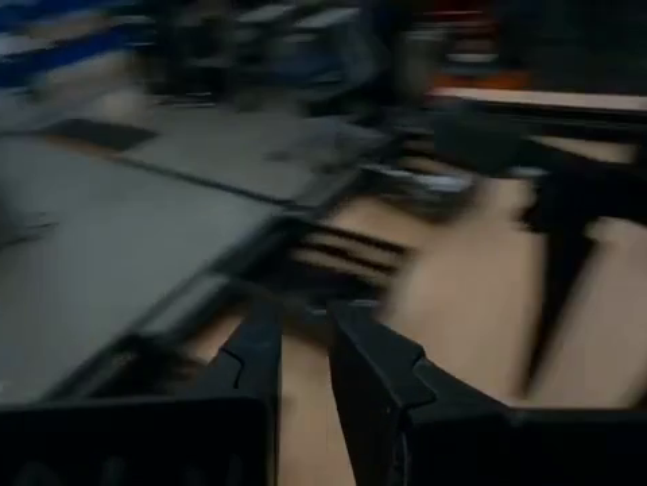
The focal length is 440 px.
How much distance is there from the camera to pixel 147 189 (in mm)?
2591

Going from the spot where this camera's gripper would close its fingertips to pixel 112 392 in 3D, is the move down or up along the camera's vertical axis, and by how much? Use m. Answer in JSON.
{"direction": "down", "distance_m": 0.095}

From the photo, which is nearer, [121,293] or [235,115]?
[121,293]

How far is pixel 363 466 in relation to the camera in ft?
0.27

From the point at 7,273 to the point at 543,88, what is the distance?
297.0 cm

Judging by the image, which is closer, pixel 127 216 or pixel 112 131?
pixel 127 216

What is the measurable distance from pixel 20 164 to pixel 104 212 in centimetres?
144.7

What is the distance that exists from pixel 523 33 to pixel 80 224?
2794 millimetres

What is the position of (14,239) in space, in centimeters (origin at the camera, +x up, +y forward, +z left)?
(1.9, 228.0, 172.6)

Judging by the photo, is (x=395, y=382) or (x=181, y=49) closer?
(x=395, y=382)

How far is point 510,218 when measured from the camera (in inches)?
19.66

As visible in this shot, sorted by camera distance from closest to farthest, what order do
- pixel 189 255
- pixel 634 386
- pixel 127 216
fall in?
pixel 634 386
pixel 189 255
pixel 127 216

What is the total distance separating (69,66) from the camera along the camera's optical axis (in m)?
3.92

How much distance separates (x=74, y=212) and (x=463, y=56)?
7.774 ft

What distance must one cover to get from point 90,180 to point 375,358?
125.07 inches

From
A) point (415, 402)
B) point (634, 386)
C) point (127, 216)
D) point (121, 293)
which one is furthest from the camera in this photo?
point (127, 216)

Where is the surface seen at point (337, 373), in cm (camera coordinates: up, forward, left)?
(-2.9, 9.6, -0.3)

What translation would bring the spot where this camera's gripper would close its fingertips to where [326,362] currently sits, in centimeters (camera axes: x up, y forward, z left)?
(-7.9, 25.1, -0.2)

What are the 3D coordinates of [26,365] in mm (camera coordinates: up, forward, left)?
(-449, 1498, 1091)

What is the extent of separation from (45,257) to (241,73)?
7.539ft

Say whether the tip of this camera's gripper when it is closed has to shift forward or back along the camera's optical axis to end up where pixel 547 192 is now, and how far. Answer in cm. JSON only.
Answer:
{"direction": "forward", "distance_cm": 6.1}

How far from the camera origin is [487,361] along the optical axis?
1.139 ft

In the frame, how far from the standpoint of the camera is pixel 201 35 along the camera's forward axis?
356.6 cm

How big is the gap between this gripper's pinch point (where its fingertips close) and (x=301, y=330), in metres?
0.26

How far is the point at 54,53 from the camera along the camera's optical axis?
149.58 inches

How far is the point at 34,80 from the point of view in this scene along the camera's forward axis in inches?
148.81

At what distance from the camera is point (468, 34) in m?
2.58
